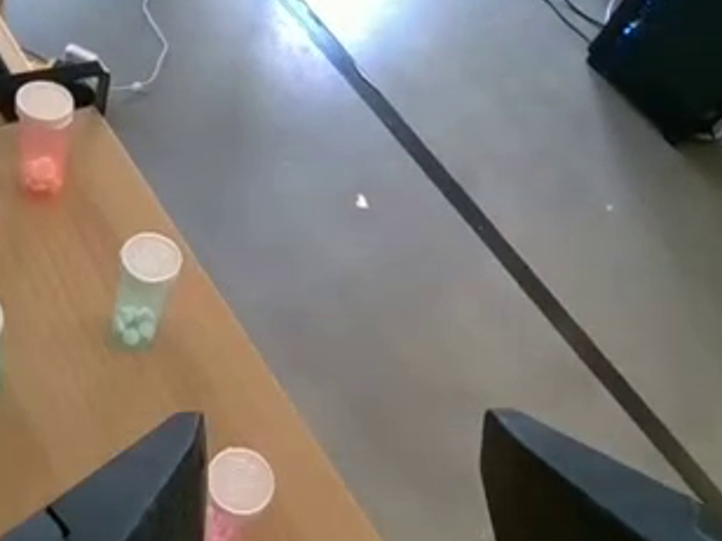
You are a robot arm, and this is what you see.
Q1. Identify the one closer to the camera: the surface at 507,24 or the surface at 158,469.
A1. the surface at 158,469

Q2. How far apart, point to point, are the surface at 507,24 and the surface at 645,453?
A2. approximately 5.3 feet

Q3. Calculate the distance from the surface at 455,235 to the surface at 111,495.
A3. approximately 6.5 feet

Q4. Depth reading at the surface at 645,453?
A4. approximately 6.0 feet

Q5. How far apart, point to point, are the surface at 158,469 and the surface at 214,83?
A5. approximately 6.8 feet

